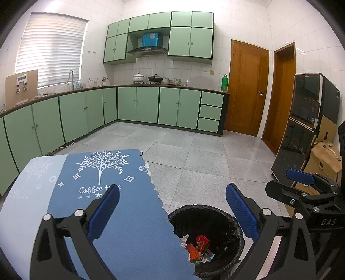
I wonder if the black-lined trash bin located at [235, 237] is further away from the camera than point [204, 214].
no
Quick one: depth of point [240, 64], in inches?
79
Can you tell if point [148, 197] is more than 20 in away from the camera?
no
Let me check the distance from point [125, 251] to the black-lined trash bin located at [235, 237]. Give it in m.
0.44
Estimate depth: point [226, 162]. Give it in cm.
145
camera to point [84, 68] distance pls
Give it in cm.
180
